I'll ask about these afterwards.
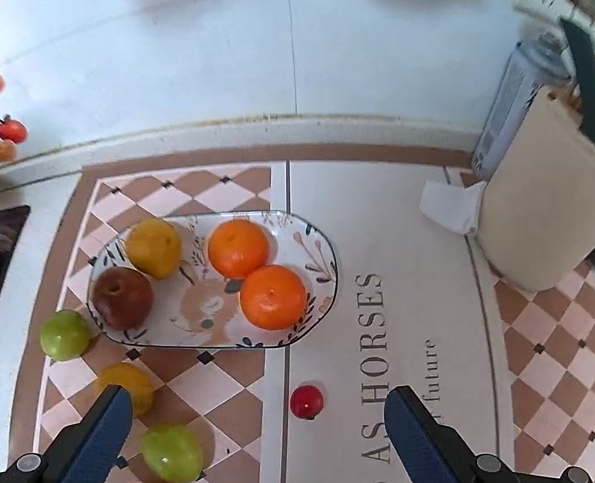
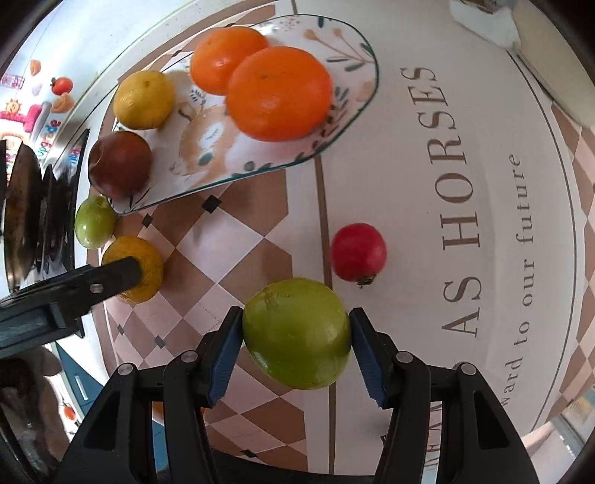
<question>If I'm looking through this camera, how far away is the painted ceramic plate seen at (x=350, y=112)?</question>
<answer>109mm</answer>
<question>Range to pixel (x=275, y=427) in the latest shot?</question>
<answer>153mm</answer>
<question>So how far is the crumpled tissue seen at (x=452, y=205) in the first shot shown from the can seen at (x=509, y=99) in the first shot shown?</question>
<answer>164mm</answer>
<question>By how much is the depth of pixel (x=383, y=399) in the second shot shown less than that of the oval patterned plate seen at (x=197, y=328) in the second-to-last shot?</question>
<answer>285mm</answer>
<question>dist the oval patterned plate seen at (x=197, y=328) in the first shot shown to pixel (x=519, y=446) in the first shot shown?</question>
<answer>376mm</answer>
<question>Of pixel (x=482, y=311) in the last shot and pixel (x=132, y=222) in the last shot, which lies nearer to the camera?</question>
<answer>pixel (x=482, y=311) in the last shot</answer>
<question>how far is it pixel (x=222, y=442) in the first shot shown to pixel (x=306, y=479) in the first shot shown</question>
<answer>89mm</answer>
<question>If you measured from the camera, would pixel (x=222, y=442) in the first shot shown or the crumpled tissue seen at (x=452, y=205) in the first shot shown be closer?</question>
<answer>pixel (x=222, y=442) in the first shot shown</answer>
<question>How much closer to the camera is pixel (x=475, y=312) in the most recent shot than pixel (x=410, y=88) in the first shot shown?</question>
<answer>315mm</answer>
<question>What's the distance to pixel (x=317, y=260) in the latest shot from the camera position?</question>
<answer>142mm</answer>
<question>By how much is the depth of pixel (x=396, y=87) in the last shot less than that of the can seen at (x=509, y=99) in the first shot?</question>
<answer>234mm</answer>
